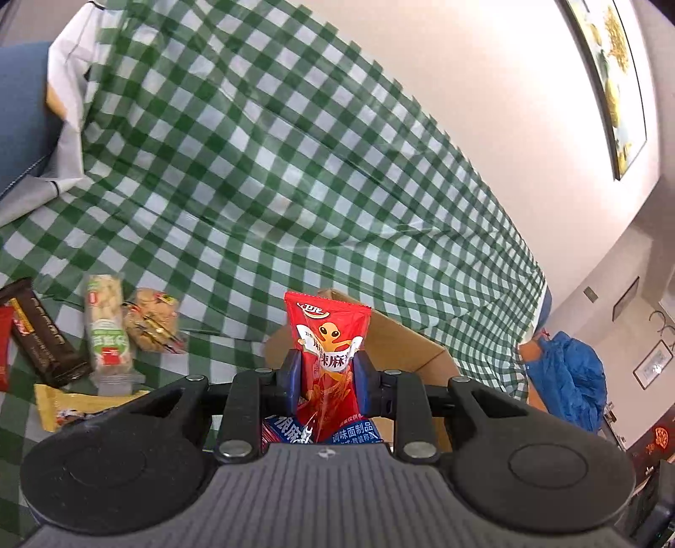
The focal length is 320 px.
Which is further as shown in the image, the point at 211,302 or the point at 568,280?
the point at 568,280

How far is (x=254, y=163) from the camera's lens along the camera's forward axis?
0.476 metres

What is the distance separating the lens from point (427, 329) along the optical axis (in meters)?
0.800

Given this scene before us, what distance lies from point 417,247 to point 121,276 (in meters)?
0.622

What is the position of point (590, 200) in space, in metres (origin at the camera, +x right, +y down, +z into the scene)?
(1.312, -0.412, 1.131)

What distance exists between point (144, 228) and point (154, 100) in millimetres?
198

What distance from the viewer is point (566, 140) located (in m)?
0.860

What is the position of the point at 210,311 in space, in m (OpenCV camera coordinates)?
(-0.157, 0.039, 0.392)

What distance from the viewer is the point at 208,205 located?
1.626 feet

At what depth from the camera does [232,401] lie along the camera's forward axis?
0.080 m

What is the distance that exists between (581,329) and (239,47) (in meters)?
3.390

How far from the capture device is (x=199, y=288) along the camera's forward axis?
1.321 feet

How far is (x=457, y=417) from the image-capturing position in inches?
3.20

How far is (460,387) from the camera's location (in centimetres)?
8.9

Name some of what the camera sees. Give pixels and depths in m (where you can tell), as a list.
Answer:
- red snack packet (327, 333): 0.164 m
- nut cake (152, 324): 0.256 m
- green-labelled pack (105, 329): 0.237 m
- cardboard box (405, 341): 0.469 m
- brown bar (42, 337)
- blue bag (565, 379): 0.961 m

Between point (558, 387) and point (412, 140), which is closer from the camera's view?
point (412, 140)

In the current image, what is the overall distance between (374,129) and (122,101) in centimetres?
45.4

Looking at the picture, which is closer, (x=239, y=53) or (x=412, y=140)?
(x=239, y=53)
